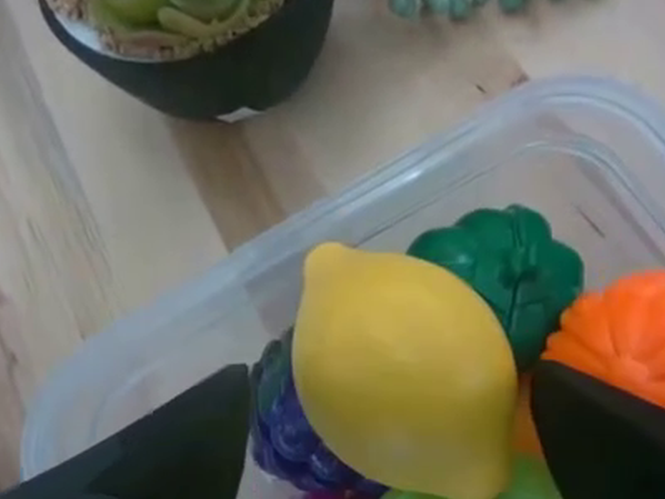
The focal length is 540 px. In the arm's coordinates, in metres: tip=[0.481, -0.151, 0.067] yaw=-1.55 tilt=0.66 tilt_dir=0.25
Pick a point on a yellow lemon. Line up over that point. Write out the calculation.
Yellow lemon: at (403, 363)
Going straight down, the gripper lands at: (393, 380)
Offset right in the picture ≈ 0.003 m
Offset up in the picture ≈ 0.002 m
Picture right, in the arm's axes = (cos(yaw), sin(yaw)) = (cos(-1.55), sin(-1.55)) = (0.021, -1.000)
Picture up, in the arm's axes = (-sin(yaw), cos(yaw)) = (1.000, 0.021)
Move = offset right · picture right + offset up · picture up = 0.003 · (0.021, -1.000) + 0.002 · (1.000, 0.021) = (0.002, -0.003) m
Target = tip + move = (0.481, -0.151) + (0.002, -0.003) = (0.483, -0.154) m
Distance to move = √(0.002² + (-0.003)²) = 0.004 m
Lined up to begin with (within 0.02 m)? 0.004 < 0.02, so yes
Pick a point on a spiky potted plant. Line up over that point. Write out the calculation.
Spiky potted plant: at (208, 50)
Going straight down, the gripper lands at: (393, 380)
Offset right in the picture ≈ -0.053 m
Offset up in the picture ≈ 0.099 m
Picture right, in the arm's axes = (cos(yaw), sin(yaw)) = (cos(-1.55), sin(-1.55)) = (0.021, -1.000)
Picture up, in the arm's axes = (-sin(yaw), cos(yaw)) = (1.000, 0.021)
Move = offset right · picture right + offset up · picture up = -0.053 · (0.021, -1.000) + 0.099 · (1.000, 0.021) = (0.098, 0.055) m
Target = tip + move = (0.481, -0.151) + (0.098, 0.055) = (0.579, -0.096) m
Distance to move = √(0.098² + 0.055²) = 0.112 m
Lined up to begin with (within 0.02 m)? 0.112 ≥ 0.02, so no
